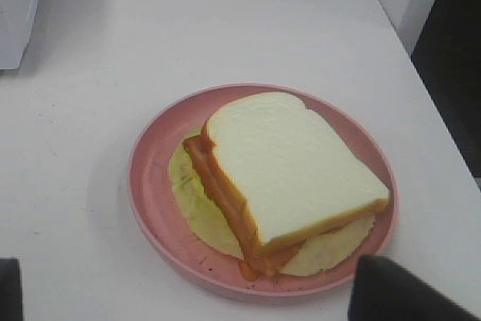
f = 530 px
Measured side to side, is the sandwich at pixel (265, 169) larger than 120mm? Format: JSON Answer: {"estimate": true}
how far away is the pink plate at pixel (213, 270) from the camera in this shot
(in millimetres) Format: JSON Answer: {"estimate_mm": 389}
